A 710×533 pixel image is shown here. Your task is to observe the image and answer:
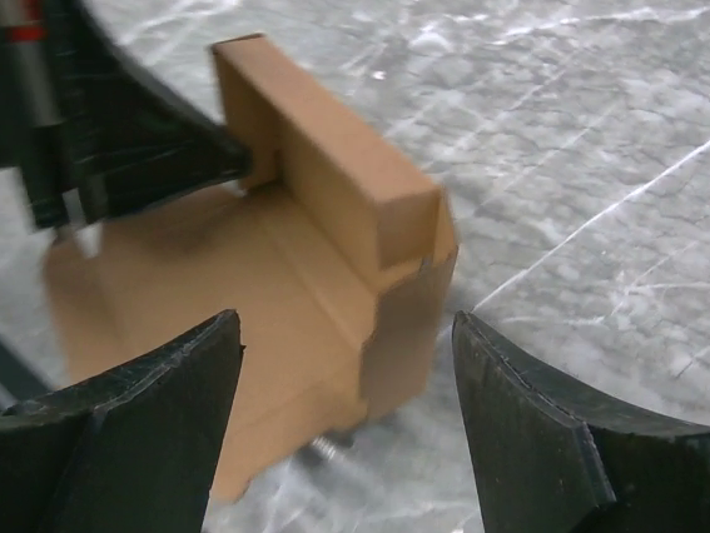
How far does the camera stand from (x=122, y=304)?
225 millimetres

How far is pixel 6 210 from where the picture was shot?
1.075ft

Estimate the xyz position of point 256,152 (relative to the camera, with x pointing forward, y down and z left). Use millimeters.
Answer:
(258, -60, 52)

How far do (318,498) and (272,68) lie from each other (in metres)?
0.197

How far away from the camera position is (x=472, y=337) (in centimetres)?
12.4

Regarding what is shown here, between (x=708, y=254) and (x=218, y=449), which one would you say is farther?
(x=708, y=254)

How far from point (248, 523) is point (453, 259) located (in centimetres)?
17.9

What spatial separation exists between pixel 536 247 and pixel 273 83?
14.4 centimetres

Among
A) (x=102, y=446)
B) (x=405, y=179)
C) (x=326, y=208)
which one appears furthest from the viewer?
(x=326, y=208)

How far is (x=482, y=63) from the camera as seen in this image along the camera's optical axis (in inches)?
10.61

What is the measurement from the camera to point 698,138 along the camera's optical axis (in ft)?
0.766

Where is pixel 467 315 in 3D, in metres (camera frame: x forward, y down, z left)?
(0.142, 0.014, -0.032)

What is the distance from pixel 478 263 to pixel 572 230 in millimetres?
48

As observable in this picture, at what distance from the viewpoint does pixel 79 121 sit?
0.591ft

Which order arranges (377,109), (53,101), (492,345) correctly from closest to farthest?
(492,345), (53,101), (377,109)

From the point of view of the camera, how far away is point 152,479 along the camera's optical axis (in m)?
0.090

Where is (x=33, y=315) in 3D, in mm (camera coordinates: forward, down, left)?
(303, 30, 197)

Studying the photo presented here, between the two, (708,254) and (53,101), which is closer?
(53,101)

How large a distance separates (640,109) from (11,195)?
0.385 meters

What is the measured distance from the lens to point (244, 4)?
0.319 meters

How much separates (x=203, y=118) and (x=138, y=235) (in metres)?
0.070

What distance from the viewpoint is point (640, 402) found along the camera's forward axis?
0.702 ft

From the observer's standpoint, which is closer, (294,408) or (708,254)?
(294,408)
